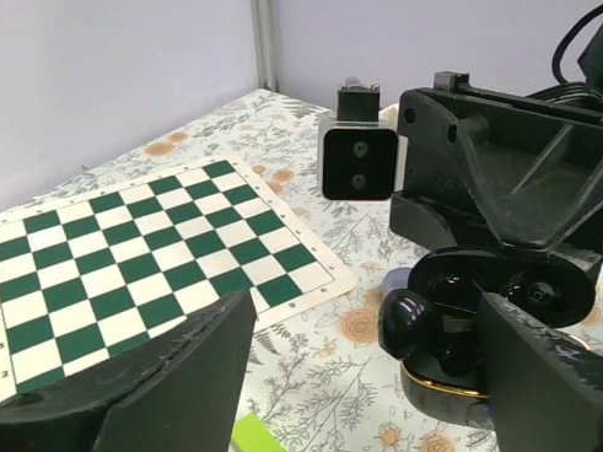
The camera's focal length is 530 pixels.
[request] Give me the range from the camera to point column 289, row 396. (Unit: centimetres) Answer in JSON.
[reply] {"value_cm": 44.5}
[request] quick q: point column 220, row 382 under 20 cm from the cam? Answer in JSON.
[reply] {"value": true}
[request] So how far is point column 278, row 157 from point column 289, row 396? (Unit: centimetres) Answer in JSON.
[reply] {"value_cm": 40.2}
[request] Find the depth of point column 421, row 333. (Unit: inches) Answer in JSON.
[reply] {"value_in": 5.3}
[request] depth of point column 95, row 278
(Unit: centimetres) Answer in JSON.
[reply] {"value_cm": 58.3}
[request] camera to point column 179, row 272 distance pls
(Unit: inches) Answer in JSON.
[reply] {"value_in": 22.9}
